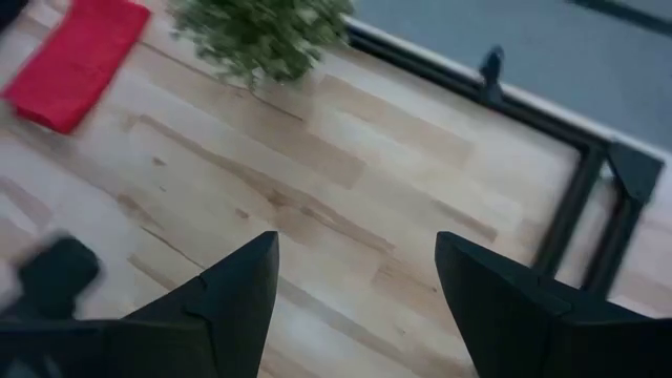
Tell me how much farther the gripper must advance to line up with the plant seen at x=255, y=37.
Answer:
26.0 cm
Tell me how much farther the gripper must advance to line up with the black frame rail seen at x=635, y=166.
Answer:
28.1 cm
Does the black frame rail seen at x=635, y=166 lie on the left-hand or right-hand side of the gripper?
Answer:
right
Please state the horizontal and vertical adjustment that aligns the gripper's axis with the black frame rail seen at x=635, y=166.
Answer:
34.0 cm to the right, 5.7 cm down
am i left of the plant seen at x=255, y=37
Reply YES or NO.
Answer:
NO
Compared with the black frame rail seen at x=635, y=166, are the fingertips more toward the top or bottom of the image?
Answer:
bottom
